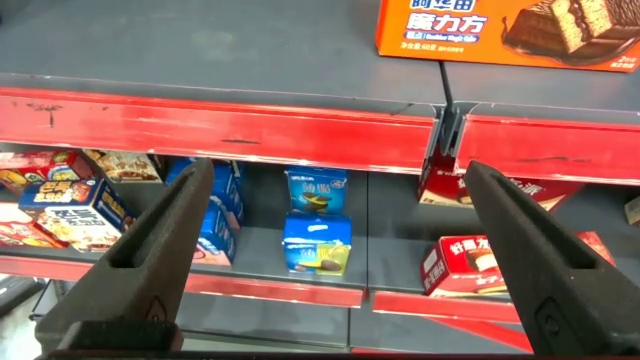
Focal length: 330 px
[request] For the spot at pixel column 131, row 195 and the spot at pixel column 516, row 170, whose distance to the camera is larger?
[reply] I think the spot at pixel column 131, row 195.
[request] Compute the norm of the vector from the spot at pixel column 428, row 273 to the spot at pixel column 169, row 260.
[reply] About 52.0 cm.
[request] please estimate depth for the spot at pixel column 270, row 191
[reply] About 65.4 cm.
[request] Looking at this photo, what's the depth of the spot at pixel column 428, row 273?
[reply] 53.7 cm or so.
